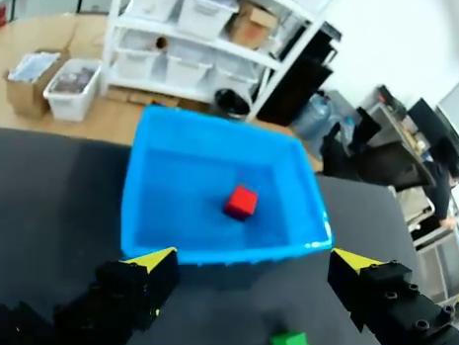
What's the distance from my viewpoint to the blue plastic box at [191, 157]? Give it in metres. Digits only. 0.282
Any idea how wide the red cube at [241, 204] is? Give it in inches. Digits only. 1.3
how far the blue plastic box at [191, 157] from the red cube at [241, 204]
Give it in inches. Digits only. 3.9
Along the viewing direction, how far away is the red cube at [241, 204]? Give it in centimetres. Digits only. 24.8
